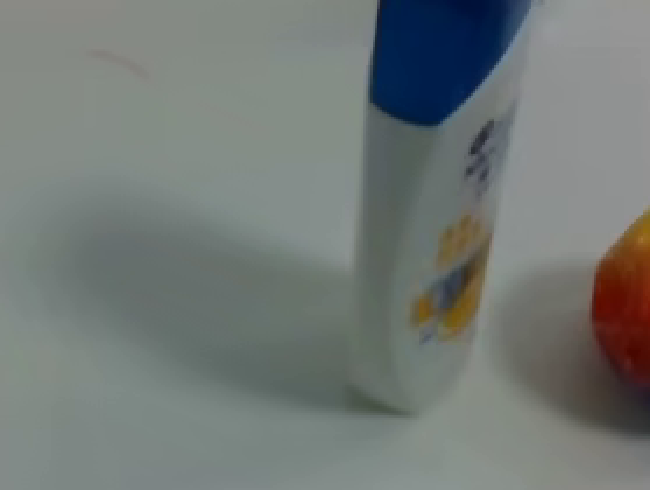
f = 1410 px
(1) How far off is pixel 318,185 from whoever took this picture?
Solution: 50.9cm
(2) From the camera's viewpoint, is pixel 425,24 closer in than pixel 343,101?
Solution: Yes
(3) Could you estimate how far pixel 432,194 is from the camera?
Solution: 36.3cm
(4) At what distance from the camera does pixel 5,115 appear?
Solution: 52.6cm
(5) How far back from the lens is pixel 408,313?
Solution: 39.8cm
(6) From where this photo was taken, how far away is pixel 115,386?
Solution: 44.1cm
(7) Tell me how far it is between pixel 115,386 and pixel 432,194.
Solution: 13.4cm
